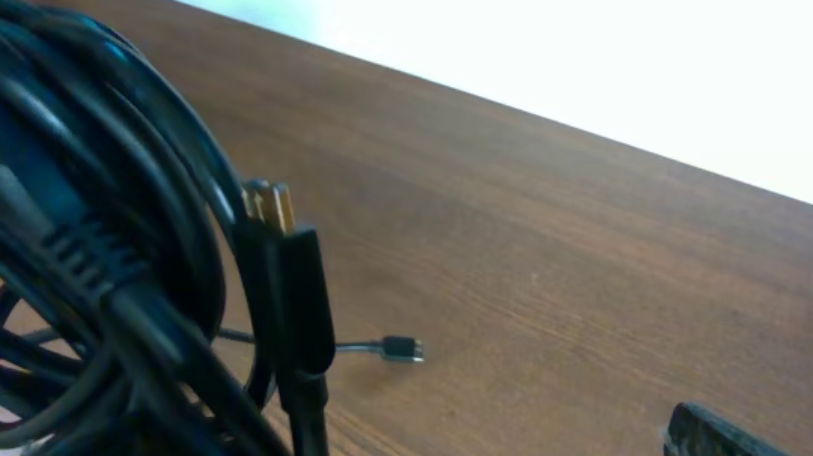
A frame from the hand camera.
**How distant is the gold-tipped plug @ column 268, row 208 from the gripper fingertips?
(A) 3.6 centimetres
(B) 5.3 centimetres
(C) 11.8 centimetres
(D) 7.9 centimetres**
(B) 5.3 centimetres

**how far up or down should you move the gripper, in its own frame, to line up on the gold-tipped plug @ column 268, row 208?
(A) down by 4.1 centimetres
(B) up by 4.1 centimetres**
(B) up by 4.1 centimetres

